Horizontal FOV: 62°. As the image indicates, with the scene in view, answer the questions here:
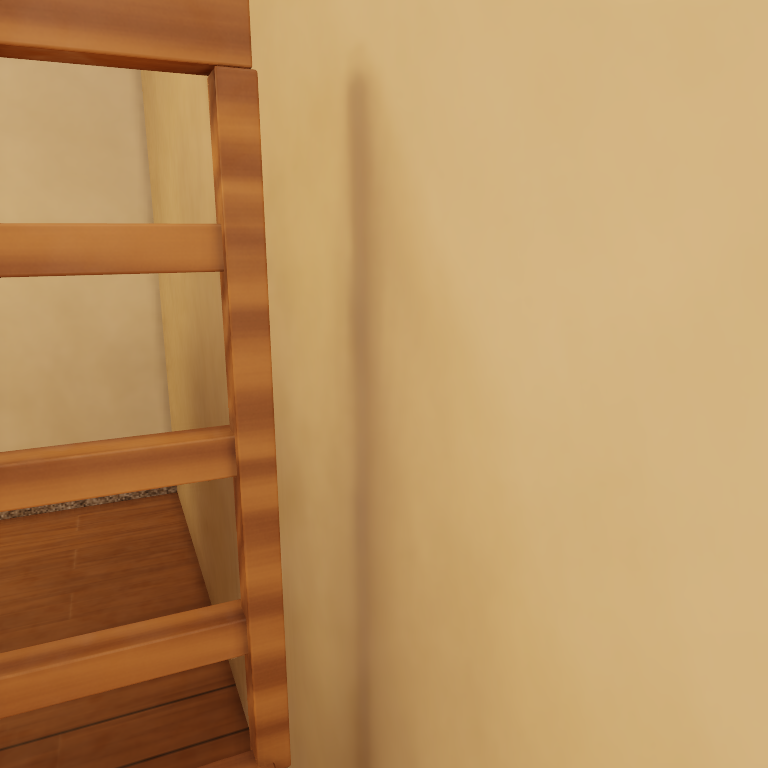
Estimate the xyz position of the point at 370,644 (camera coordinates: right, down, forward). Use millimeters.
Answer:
(-11, 205, 498)

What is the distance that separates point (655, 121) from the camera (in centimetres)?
19.9

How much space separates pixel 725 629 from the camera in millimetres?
194

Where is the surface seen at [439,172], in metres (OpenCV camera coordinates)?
(0.029, -0.109, 0.327)

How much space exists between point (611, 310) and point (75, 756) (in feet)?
4.191

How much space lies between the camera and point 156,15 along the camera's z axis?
354 millimetres

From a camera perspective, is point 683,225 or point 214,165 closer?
point 683,225

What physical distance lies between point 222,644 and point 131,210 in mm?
1890

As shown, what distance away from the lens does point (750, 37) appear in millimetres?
168

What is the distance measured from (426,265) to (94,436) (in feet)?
6.777

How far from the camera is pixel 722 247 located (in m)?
0.182

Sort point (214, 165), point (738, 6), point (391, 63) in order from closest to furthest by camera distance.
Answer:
1. point (738, 6)
2. point (391, 63)
3. point (214, 165)

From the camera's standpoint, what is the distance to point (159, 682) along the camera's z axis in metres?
1.295

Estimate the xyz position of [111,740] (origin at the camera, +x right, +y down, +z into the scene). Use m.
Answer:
(-0.493, 0.645, 1.145)

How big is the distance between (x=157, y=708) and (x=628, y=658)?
1.238m

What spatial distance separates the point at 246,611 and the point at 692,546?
342 mm

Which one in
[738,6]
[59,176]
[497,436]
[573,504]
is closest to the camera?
[738,6]

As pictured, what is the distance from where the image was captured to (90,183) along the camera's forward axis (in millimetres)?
1985

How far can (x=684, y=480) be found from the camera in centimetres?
20.2

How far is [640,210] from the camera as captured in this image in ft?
0.683

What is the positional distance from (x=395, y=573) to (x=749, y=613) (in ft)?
0.907

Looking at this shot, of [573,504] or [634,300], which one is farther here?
[573,504]

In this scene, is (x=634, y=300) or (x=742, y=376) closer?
(x=742, y=376)
